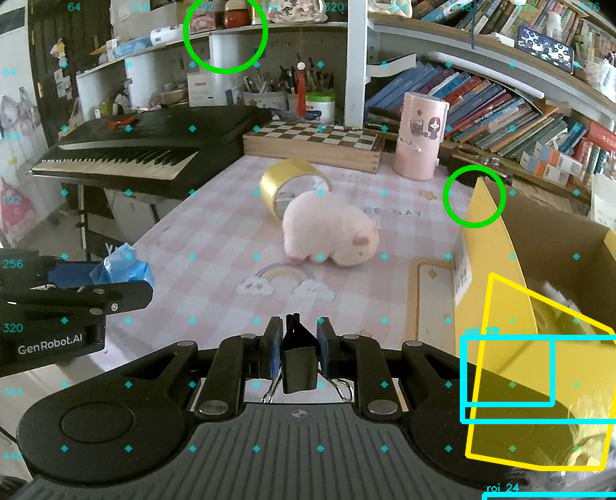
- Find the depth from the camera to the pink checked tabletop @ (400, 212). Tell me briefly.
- Looks like 42 cm.
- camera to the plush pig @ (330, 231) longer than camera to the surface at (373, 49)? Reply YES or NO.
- NO
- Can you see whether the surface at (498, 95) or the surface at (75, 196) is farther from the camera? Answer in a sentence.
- The surface at (75, 196) is further.
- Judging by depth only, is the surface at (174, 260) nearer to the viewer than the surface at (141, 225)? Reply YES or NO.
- YES
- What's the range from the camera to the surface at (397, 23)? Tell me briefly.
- Somewhere near 44 cm.
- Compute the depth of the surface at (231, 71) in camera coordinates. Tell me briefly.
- Looks like 76 cm.
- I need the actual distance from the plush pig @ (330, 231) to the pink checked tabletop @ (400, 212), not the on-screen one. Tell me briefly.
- Around 18 cm, point to point.
